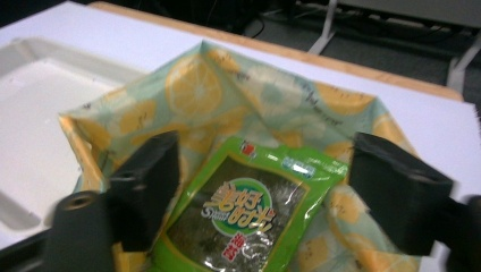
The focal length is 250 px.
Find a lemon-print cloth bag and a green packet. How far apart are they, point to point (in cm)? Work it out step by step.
Lemon-print cloth bag: pixel (216, 95), depth: about 19.5 cm
Green packet: pixel (246, 207), depth: about 19.7 cm
Gap in the image plane: about 9.3 cm
Depth gap = 19.7 - 19.5 = 0.2 cm
Total distance = sqrt(gap in the image plane^2 + depth gap^2) = sqrt(9.3^2 + 0.2^2) = 9.3 cm
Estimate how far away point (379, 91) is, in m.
0.33
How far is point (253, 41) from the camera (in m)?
0.47
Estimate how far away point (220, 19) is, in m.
1.54
